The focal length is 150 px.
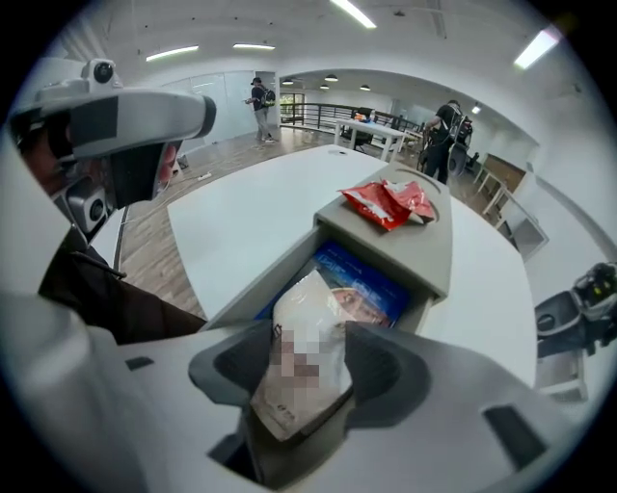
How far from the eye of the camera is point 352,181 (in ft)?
0.980

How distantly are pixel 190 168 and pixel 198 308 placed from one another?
3026 mm

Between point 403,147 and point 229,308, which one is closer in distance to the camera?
point 229,308

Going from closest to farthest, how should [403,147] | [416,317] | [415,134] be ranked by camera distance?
[416,317]
[415,134]
[403,147]

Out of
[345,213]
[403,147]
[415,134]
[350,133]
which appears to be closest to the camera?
[345,213]

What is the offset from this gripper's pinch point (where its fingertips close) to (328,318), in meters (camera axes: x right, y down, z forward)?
(0.020, -0.004, -0.008)

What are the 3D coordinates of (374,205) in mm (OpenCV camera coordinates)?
(53, -37, 112)

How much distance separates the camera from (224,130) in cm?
347.7

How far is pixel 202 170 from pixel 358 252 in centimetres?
318.4

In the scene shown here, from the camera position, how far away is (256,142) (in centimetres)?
318.8

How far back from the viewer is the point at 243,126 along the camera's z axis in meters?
3.785

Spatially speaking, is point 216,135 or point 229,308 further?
point 216,135

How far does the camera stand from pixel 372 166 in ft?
1.236

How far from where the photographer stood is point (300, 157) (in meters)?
0.384

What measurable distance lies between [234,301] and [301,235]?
4.77 inches

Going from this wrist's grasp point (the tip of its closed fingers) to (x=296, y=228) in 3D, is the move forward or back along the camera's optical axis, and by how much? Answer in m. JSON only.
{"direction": "forward", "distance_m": 0.090}

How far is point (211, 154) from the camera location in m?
2.730

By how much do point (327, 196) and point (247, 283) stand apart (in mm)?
196

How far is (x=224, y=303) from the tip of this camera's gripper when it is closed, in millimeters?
81

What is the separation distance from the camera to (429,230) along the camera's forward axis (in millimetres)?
109

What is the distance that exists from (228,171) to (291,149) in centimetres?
144.9

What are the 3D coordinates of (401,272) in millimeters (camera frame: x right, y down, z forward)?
(72, 18, 103)

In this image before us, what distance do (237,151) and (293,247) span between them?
3.798 meters

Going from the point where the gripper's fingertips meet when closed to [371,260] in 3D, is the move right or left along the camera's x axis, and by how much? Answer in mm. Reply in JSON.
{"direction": "right", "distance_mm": 61}

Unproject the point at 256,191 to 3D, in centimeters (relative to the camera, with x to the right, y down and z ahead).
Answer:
(-10.2, -11.3, 25.7)

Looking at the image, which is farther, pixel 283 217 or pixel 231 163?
pixel 231 163

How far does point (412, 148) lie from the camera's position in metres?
3.605
